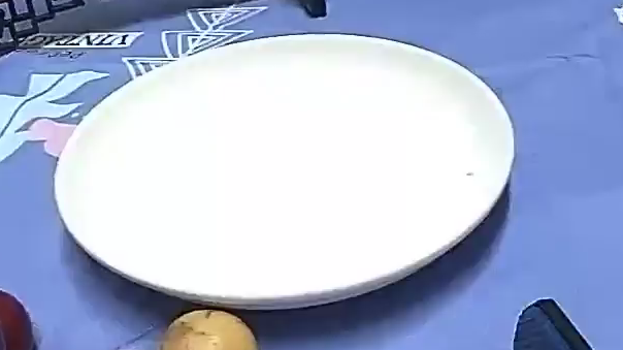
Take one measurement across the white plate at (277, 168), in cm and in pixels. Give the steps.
Physical span ≈ 24.4 cm
Edges: (55, 185), (510, 158)
Apparent span = √((510 - 55)² + (185 - 158)²) = 456 px
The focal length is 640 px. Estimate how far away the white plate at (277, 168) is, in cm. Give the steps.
Depth = focal length × physical span / apparent span = 640 × 24.4 / 456 = 34.2 cm
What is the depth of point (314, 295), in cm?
24.8
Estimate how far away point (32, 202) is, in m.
0.39
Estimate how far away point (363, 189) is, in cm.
34.7
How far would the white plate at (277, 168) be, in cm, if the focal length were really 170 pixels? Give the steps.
Depth = focal length × physical span / apparent span = 170 × 24.4 / 456 = 9.1 cm
